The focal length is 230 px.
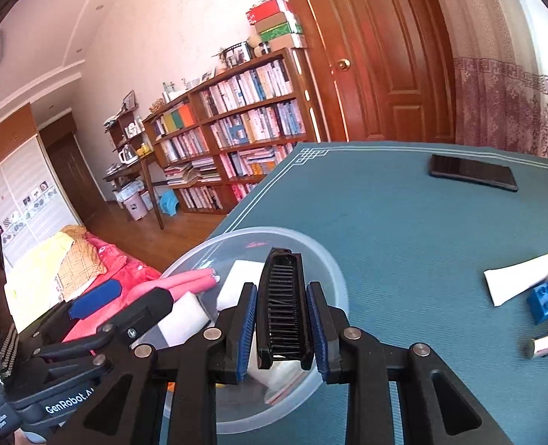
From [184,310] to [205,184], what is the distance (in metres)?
1.813

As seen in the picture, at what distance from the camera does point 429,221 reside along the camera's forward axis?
0.239m

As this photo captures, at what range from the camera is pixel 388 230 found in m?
0.253

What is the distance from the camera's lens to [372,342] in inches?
2.76

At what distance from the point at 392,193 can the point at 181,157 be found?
2.007m

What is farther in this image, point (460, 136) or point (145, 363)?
point (460, 136)

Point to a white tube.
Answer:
[517,281]

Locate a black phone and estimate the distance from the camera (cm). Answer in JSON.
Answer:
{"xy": [472, 171], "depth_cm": 26.4}

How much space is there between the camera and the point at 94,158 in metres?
3.603

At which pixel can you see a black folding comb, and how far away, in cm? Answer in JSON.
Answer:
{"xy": [281, 306], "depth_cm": 11.1}

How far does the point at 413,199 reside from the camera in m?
0.280

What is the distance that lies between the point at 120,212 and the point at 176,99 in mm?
2792

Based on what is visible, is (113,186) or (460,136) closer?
(460,136)

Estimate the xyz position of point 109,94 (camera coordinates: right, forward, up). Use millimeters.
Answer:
(-2243, 2201, 1761)

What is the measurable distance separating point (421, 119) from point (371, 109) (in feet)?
0.936

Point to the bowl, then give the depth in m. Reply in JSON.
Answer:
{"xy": [332, 275], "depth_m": 0.190}

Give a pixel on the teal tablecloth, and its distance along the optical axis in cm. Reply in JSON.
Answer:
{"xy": [415, 212], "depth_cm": 26.1}

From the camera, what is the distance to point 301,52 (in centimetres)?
103.2

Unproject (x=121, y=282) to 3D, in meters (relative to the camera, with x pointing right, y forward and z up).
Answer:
(-0.828, 1.030, -0.316)

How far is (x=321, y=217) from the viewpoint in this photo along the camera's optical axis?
316mm

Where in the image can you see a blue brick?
[546, 302]

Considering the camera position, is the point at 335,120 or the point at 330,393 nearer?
the point at 330,393

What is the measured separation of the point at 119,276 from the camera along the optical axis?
3.410 ft
